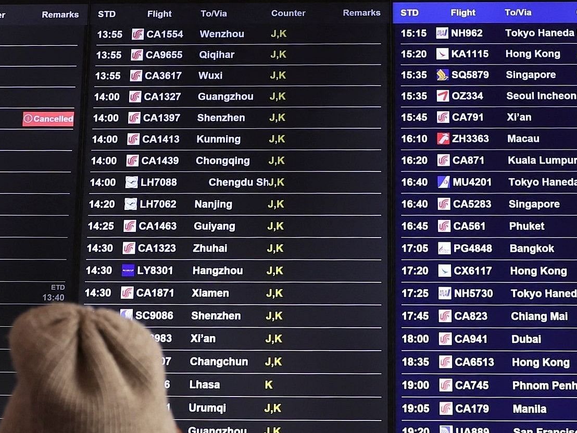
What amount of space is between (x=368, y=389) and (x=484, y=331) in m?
0.25

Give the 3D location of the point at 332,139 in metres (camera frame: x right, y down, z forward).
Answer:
(0.09, -0.15, 2.51)

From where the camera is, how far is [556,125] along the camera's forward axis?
250 centimetres

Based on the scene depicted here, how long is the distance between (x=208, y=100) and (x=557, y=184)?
2.32 feet

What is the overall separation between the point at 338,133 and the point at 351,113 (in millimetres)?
49

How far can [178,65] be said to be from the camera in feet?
8.45

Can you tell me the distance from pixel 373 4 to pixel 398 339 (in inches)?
27.2

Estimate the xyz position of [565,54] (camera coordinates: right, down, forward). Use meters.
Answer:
(0.55, -0.32, 2.53)

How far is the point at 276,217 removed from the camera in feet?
8.11

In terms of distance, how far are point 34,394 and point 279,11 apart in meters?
1.47

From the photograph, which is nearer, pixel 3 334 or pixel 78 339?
pixel 78 339

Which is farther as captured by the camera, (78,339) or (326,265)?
(326,265)

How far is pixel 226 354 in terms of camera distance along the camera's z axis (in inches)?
94.8

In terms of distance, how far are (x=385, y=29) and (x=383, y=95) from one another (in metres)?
0.14

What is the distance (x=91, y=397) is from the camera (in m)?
1.28

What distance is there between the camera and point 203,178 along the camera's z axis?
2.50 metres

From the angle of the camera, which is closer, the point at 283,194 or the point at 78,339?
the point at 78,339

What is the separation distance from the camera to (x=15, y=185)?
2.52 metres

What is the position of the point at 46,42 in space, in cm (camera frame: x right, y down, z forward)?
(-49, -35, 260)

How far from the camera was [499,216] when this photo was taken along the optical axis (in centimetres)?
245

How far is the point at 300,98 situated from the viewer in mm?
2539
